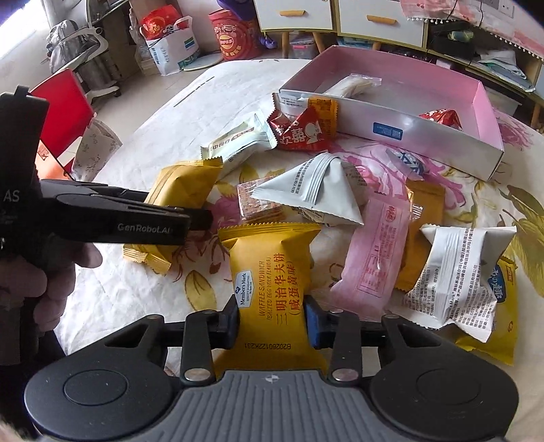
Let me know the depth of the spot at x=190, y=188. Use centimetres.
21.3
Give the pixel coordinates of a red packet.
x=442, y=117
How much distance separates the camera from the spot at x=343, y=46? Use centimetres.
30.8
